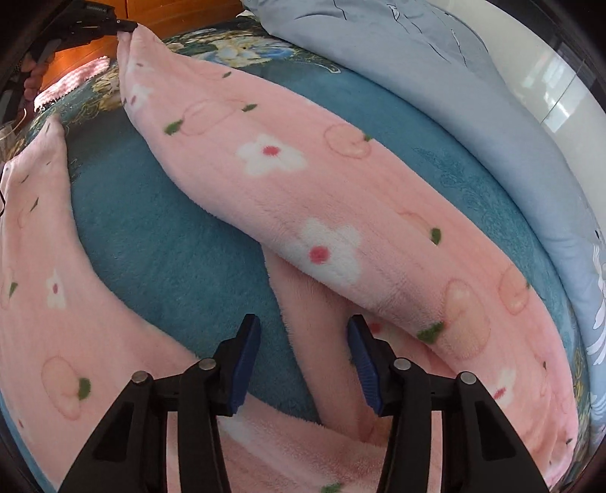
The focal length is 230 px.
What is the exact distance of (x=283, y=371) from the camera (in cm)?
11.2

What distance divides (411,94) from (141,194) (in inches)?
13.18

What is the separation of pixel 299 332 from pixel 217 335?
0.045m

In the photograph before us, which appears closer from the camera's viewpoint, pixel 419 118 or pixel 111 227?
pixel 111 227

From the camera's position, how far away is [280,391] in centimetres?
10.8

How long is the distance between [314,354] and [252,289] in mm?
49

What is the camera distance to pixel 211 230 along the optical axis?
0.452 ft

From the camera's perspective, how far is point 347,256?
0.376 feet

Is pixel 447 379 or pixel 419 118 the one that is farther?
pixel 419 118

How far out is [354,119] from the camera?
0.678 feet

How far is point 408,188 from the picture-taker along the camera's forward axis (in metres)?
0.164

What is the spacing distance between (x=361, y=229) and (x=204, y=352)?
0.351 feet

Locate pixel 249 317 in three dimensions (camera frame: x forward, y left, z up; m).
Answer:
(0.108, 0.026, -0.027)

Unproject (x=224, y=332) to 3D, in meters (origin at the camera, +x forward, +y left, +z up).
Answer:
(0.116, 0.042, -0.038)

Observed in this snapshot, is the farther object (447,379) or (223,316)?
(223,316)

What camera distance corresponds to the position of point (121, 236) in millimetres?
126

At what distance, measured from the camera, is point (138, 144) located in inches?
6.38
